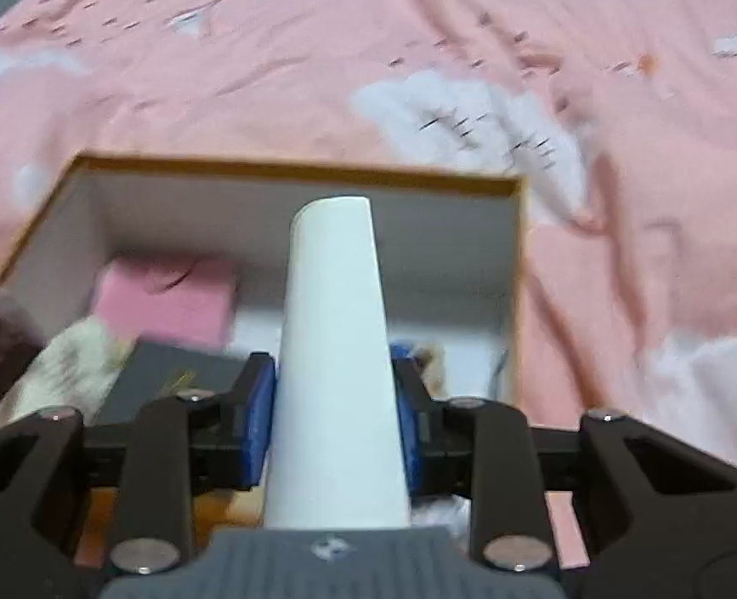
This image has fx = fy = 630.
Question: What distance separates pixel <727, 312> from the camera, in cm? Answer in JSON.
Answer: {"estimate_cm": 37.9}

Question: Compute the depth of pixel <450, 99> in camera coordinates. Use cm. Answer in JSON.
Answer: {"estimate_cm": 57.2}

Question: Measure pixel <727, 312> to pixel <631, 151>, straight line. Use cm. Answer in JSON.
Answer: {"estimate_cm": 14.8}

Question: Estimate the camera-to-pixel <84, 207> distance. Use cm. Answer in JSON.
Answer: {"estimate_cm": 41.8}

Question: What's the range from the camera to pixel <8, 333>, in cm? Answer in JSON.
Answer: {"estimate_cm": 19.7}

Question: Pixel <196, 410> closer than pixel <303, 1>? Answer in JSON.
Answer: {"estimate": true}

